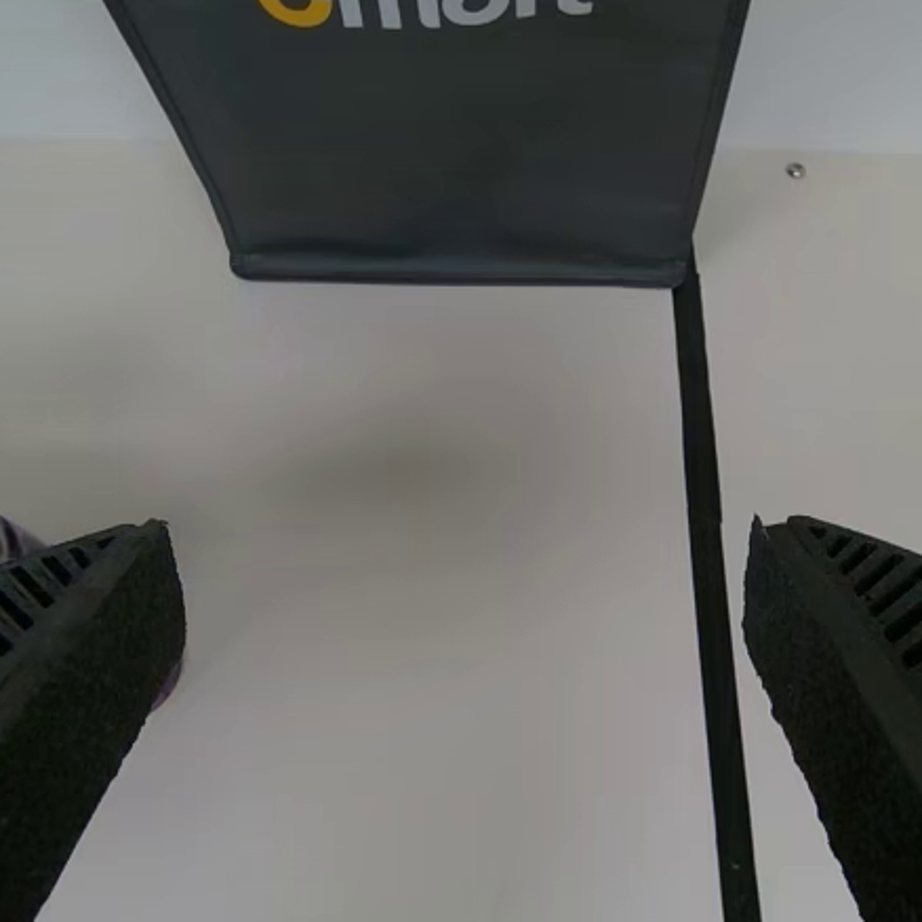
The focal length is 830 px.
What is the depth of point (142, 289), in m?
0.53
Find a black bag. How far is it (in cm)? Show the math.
Position in the image: (434, 133)
Opposite edges: (179, 135), (714, 135)
Apparent size = 714 - 179 = 535 px
Real size ≈ 28.6 cm
Distance = focal length · real size / apparent size = 830 · 28.6 / 535 = 44.4 cm
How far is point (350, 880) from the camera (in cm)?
38.9
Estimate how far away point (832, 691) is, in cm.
8.7
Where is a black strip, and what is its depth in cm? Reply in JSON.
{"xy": [739, 836], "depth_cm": 39.9}
